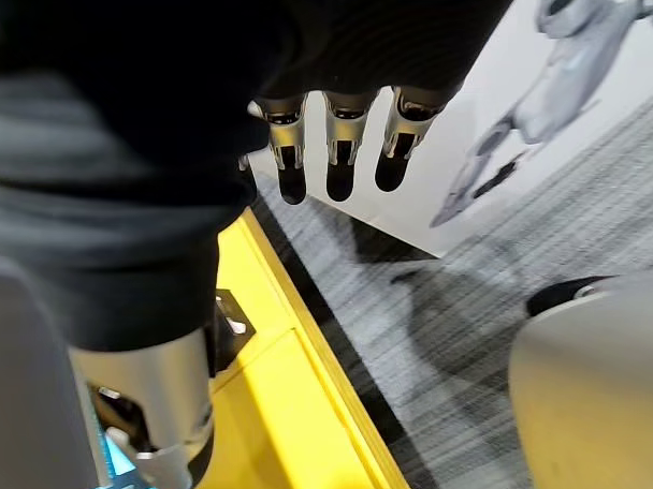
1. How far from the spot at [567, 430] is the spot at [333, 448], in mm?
359 millimetres.
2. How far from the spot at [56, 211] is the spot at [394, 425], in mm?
673 millimetres.
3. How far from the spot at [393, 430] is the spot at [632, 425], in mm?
551 millimetres.
